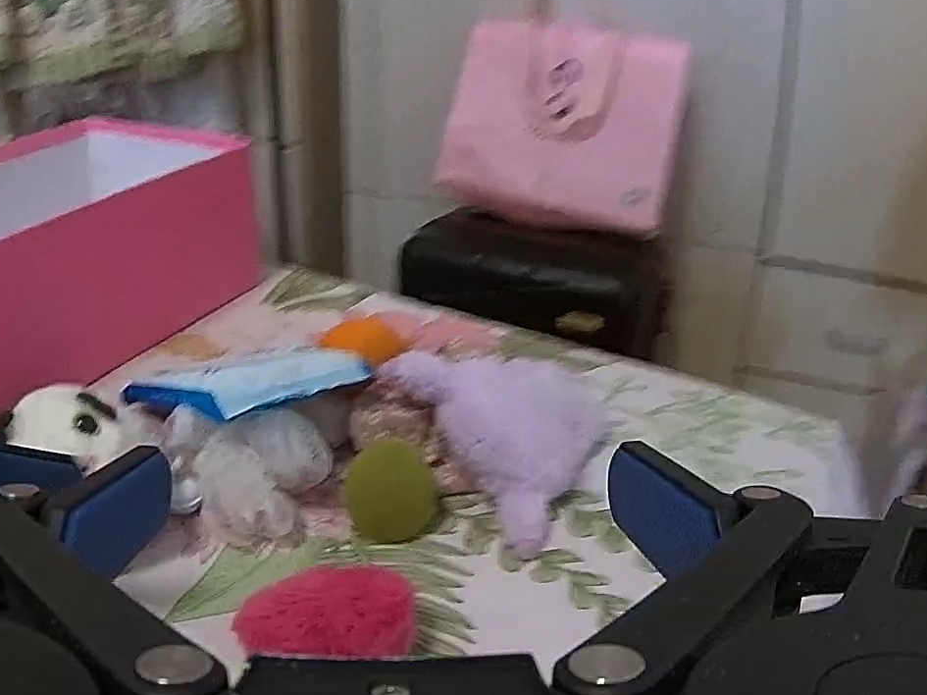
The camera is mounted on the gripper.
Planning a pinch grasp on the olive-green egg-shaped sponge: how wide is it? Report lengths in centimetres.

From the image, the width of the olive-green egg-shaped sponge is estimated at 4.0 cm.

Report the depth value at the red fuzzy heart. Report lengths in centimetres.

Along the camera's viewing axis, the red fuzzy heart is 22.9 cm out.

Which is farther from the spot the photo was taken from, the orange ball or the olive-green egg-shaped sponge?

In terms of distance to the camera, between the orange ball and the olive-green egg-shaped sponge the larger belongs to the orange ball.

